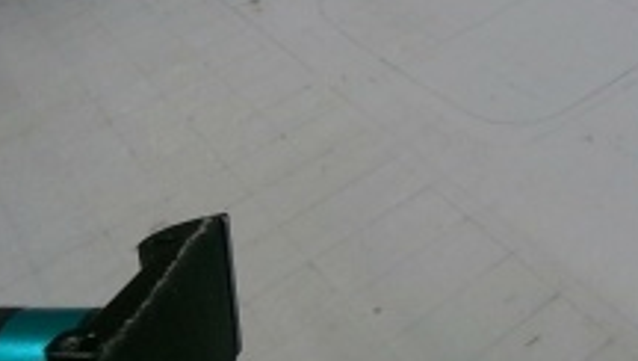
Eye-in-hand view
What's the z-distance of pixel column 388, row 164 from the camera? Use centimeters. Use a full sentence.
The camera is separated from pixel column 388, row 164 by 22.5 cm.
What's the z-distance of pixel column 344, row 57 from the camera? Use centimeters. Use a full sentence.
The camera is separated from pixel column 344, row 57 by 27.5 cm.
What's the z-distance of pixel column 329, row 321 from the camera? Use centimeters. Use a full sentence.
The camera is separated from pixel column 329, row 321 by 18.2 cm.
What's the z-distance of pixel column 131, row 312 from the camera? Use centimeters. Use a full sentence.
The camera is separated from pixel column 131, row 312 by 7.5 cm.
What's the z-distance of pixel column 119, row 229 from the camera? Use centimeters. Use a full sentence.
The camera is separated from pixel column 119, row 229 by 22.6 cm.
What's the z-distance of pixel column 636, row 232 from the camera? Use centimeters. Use a full sentence.
The camera is separated from pixel column 636, row 232 by 18.3 cm.
Give me the range from the camera to pixel column 491, row 202. Use centimeters. Use a full sentence.
Measured from the camera, pixel column 491, row 202 is 20.3 cm away.
Find the distance between pixel column 388, row 164 and pixel column 329, row 321. Use centimeters. Use a full sentence.
The vector from pixel column 388, row 164 to pixel column 329, row 321 has a length of 6.6 cm.
